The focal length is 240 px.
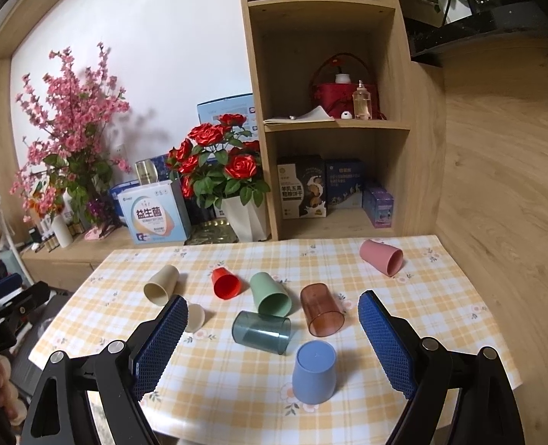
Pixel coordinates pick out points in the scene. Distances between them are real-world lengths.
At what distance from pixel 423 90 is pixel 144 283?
98.8 cm

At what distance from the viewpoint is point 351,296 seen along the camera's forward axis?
49.8 cm

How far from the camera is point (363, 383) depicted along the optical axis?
303 mm

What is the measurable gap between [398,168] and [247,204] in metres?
0.504

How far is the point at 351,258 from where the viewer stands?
0.628 m

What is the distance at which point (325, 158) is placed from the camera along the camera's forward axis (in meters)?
0.954

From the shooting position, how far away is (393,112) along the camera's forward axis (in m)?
0.636

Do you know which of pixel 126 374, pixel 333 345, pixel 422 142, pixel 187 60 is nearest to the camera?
pixel 126 374

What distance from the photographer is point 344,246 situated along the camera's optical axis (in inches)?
26.89

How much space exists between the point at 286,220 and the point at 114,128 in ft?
3.361

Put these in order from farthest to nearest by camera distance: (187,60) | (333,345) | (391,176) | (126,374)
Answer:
(187,60)
(391,176)
(333,345)
(126,374)

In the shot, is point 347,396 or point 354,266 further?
point 354,266

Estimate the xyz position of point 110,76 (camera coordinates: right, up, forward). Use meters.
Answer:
(-0.843, 0.781, 0.832)

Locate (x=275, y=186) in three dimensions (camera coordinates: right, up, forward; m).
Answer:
(0.006, 0.115, 0.759)

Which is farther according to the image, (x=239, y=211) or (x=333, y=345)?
(x=239, y=211)

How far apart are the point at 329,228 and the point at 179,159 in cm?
56.0

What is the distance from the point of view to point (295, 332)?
1.406ft

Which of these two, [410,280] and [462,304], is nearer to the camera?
[462,304]

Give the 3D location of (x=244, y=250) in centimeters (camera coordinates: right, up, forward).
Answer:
(-9.0, -8.7, 72.2)

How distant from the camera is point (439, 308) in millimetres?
409

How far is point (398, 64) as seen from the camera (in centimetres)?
51.0

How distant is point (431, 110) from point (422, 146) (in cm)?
11.8

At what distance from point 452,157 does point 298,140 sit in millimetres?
602
